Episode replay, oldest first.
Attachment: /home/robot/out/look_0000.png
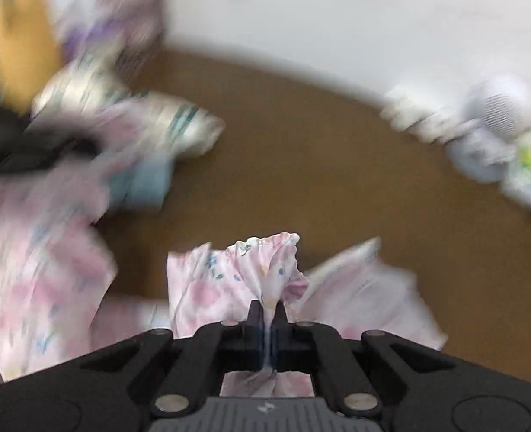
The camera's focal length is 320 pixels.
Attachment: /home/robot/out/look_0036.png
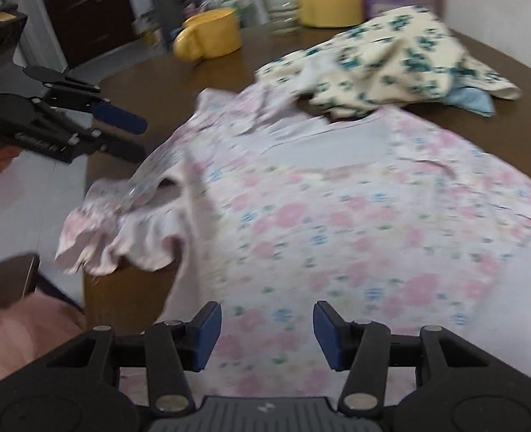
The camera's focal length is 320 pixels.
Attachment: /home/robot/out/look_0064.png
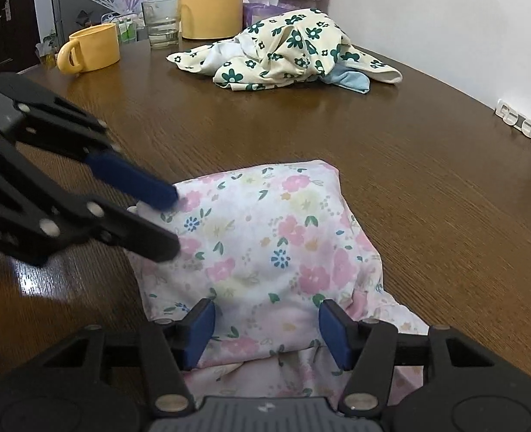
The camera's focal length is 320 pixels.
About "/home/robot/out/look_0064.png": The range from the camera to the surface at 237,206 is seventeen centimetres.
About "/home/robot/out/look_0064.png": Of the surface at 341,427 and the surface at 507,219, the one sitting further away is the surface at 507,219.
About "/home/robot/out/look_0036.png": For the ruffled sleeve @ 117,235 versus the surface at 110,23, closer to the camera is the ruffled sleeve @ 117,235.
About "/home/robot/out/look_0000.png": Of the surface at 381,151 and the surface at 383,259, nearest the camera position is the surface at 383,259.
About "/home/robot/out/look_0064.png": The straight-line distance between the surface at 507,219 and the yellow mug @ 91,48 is sixty-eight centimetres.
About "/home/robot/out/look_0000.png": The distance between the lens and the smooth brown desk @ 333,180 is thirty-five centimetres.
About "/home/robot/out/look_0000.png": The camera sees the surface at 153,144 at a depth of thirty-four centimetres.
